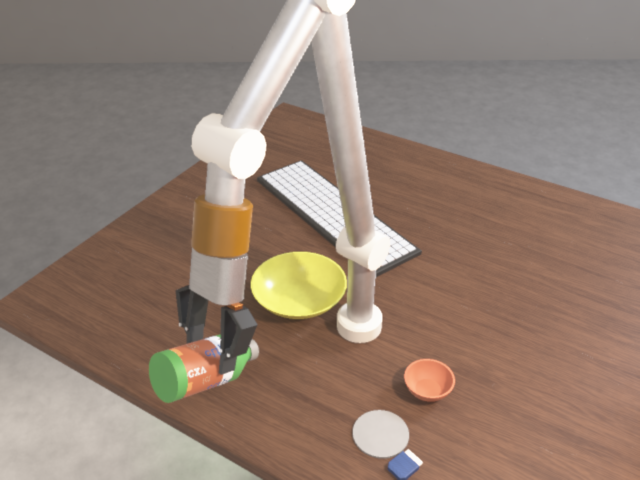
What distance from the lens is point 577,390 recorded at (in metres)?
1.17

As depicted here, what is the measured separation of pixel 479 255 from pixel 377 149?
46.2 cm

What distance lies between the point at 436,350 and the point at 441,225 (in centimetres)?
37.2

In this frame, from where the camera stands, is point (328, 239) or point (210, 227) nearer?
point (210, 227)

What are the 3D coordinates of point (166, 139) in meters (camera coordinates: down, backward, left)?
(-0.484, -3.372, 0.740)

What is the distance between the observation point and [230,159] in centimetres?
82.3

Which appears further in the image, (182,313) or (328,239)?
(328,239)

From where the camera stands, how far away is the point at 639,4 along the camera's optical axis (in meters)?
3.89

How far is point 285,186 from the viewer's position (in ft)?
5.32

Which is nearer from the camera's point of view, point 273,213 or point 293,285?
point 293,285

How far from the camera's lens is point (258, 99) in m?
0.82

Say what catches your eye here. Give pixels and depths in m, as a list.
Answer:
- bottle (193,368): 0.893 m
- bowl (429,379): 1.186 m

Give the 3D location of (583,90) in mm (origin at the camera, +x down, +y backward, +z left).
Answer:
(-807, -3774, -1422)

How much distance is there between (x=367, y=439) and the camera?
1.09 meters

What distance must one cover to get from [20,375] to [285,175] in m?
1.19

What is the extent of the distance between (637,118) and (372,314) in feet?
9.28

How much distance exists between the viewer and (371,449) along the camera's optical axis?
1.08 m

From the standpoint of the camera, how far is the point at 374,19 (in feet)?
12.86
